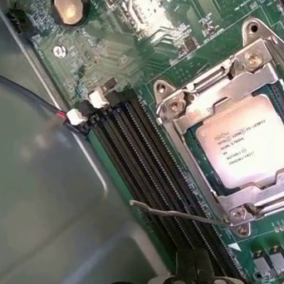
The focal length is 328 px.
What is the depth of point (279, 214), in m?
0.18
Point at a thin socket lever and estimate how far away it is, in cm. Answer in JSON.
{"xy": [172, 214], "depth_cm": 20.6}
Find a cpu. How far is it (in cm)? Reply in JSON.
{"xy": [251, 142], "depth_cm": 16.6}
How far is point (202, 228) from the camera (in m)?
0.20
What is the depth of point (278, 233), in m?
0.19
